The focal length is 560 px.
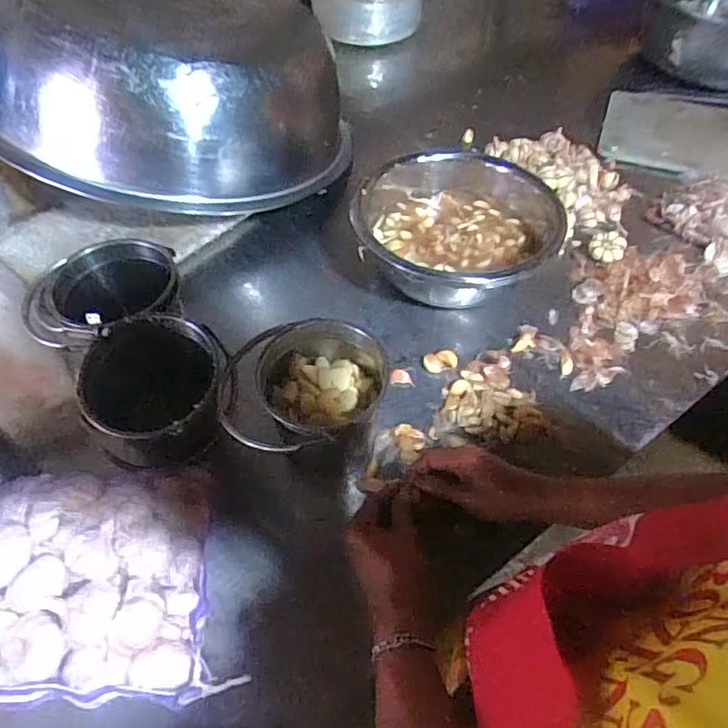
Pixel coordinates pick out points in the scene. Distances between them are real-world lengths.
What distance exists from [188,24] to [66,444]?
807mm

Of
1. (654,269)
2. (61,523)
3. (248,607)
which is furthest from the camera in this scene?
(654,269)

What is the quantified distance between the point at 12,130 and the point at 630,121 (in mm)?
1054

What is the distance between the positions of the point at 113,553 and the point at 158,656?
9.0cm

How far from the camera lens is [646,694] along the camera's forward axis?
23.5 cm

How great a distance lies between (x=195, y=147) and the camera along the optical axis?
2.489 feet

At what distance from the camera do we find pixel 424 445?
660mm

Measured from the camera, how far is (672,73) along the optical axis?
1113mm

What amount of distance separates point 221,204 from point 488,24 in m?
1.13

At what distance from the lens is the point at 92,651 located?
1.456 ft

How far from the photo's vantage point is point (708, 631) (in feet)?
0.80

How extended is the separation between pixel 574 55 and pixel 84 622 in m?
1.38

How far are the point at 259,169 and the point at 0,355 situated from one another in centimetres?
42.5

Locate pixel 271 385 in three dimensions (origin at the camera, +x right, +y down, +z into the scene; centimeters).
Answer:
(-9.8, 2.3, 58.9)

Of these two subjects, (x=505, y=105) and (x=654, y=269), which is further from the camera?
(x=505, y=105)

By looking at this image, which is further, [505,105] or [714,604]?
[505,105]

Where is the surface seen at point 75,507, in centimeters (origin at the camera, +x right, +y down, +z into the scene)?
(-25.0, 12.4, 48.4)

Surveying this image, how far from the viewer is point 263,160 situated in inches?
32.60

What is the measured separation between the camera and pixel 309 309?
2.648 ft

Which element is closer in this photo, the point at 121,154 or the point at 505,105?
the point at 121,154

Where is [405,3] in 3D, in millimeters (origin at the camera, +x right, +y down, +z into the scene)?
(92, -796, 1236)

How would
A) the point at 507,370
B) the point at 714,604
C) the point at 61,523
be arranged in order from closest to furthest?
the point at 714,604
the point at 61,523
the point at 507,370

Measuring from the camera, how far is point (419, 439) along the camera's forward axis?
662 millimetres
